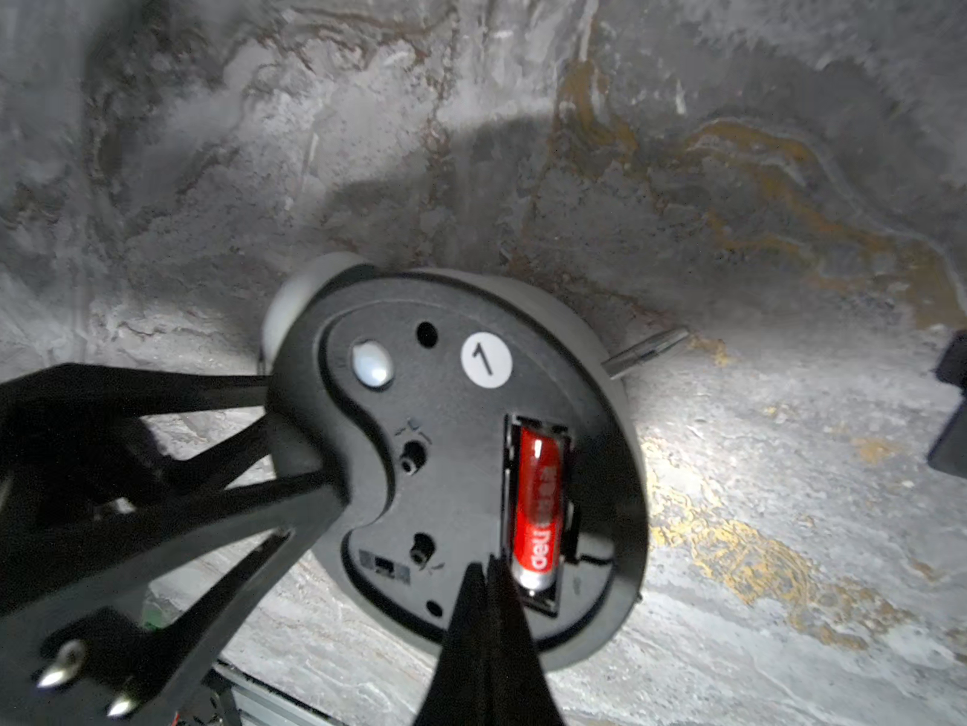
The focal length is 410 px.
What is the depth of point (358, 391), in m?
0.118
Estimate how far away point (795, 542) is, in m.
0.133
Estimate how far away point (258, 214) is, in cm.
17.9
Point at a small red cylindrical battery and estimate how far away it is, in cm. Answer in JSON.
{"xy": [539, 449], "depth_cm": 9.7}
